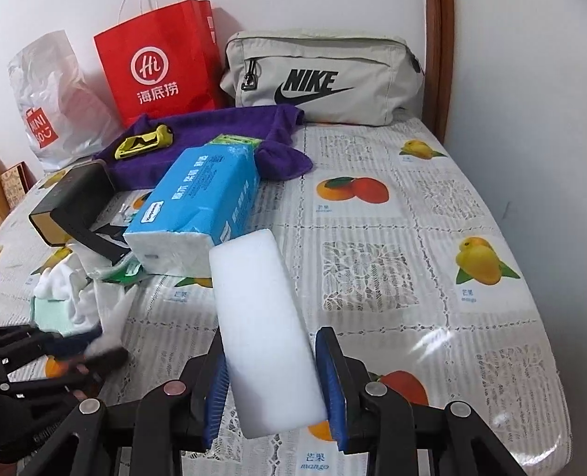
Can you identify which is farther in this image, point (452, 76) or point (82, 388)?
point (452, 76)

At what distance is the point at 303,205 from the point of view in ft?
1.017

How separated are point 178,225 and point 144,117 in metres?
0.434

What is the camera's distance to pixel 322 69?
0.433m

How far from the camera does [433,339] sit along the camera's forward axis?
0.186 m

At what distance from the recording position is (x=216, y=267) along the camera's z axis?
0.382 ft

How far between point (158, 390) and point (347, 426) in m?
0.053

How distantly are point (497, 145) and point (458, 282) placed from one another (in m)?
0.374

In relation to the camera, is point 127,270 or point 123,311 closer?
point 123,311

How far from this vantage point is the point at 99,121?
19.41 inches

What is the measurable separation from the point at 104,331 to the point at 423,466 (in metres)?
0.249

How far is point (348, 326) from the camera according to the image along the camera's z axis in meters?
0.201

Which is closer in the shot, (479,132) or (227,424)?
(227,424)

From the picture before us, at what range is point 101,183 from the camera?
1.114 feet

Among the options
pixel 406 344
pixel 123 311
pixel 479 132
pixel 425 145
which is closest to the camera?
pixel 406 344

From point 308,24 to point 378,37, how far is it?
0.190m

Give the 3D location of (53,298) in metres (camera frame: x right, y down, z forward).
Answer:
(-0.253, 0.058, 0.218)

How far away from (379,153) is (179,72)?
405 mm

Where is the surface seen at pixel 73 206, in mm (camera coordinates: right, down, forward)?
(-279, -47, 286)

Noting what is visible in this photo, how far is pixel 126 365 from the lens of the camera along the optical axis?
0.597 feet

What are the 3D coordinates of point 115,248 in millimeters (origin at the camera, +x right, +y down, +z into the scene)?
(-181, 8, 252)

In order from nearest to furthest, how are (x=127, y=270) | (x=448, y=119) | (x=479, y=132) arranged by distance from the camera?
(x=127, y=270)
(x=479, y=132)
(x=448, y=119)

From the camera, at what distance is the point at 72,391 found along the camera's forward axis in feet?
0.387
